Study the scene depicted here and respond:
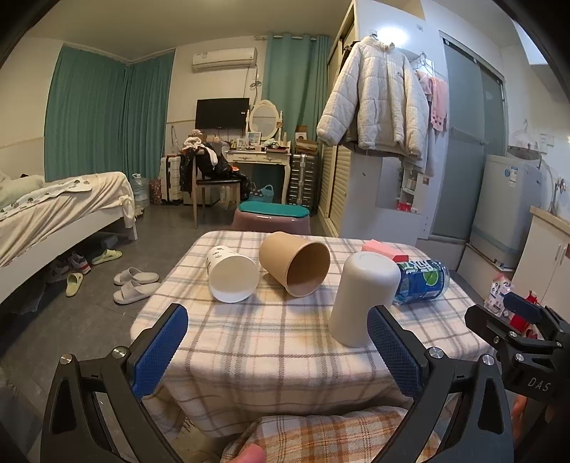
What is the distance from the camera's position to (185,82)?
2.311 m

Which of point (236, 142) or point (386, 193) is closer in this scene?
point (386, 193)

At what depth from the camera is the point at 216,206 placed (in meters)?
2.670

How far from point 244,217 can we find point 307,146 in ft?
5.778

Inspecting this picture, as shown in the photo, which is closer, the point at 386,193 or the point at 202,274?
the point at 202,274

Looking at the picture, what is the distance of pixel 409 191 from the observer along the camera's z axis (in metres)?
1.397

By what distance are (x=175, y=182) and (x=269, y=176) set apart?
121.3cm

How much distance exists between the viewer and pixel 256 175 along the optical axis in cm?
259.4

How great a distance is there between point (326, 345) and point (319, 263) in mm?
145

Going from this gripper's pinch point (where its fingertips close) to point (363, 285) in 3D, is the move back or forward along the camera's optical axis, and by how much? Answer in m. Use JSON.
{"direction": "forward", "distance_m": 0.078}

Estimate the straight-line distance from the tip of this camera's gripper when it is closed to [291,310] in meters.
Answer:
0.177

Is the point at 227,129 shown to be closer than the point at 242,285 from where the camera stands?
No

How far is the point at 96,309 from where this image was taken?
2.697ft

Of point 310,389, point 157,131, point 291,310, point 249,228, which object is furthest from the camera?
point 157,131

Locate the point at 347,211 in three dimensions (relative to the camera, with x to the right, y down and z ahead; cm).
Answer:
(45.3, -20.7, 133.4)

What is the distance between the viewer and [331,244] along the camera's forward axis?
516mm

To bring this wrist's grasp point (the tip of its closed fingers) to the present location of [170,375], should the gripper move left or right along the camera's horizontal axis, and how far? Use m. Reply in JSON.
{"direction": "left", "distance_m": 0.121}

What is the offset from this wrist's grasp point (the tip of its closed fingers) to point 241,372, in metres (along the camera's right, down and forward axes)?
(-0.036, 0.098, 0.067)

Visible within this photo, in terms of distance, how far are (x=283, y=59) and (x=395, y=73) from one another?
2021mm

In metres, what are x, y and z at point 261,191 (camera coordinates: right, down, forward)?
(-0.155, -0.533, 2.181)

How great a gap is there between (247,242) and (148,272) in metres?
0.981

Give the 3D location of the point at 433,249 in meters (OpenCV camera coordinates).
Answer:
(1.239, 0.043, 1.417)

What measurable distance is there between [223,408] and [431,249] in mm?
1770

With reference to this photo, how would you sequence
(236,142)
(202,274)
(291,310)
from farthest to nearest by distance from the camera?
1. (236,142)
2. (202,274)
3. (291,310)

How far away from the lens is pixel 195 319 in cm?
26.0

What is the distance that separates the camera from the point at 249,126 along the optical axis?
2483 millimetres

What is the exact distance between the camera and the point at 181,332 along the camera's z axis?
0.322 feet
